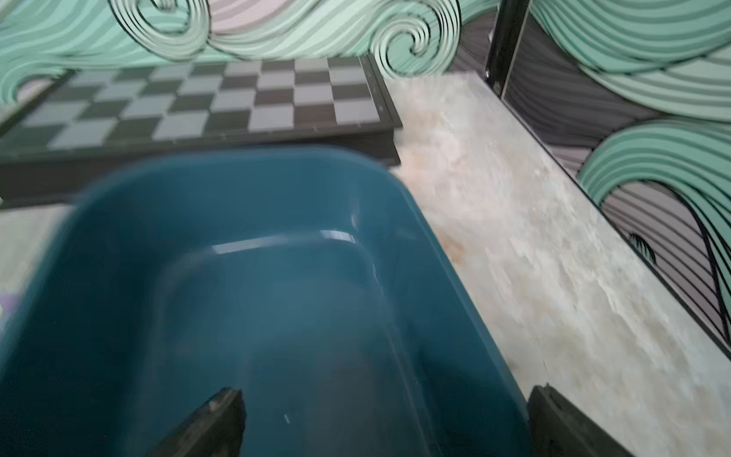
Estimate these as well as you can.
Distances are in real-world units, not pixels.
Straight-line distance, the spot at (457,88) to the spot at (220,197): 0.346 metres.
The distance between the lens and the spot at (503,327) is 0.187 metres.
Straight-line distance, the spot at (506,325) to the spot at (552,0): 0.365 metres.
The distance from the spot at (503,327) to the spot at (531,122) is 0.308 metres.
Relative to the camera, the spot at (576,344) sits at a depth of 0.180 metres.
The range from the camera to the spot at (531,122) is 0.388 metres.
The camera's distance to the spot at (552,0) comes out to 0.339 metres.
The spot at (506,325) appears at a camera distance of 0.188 metres.
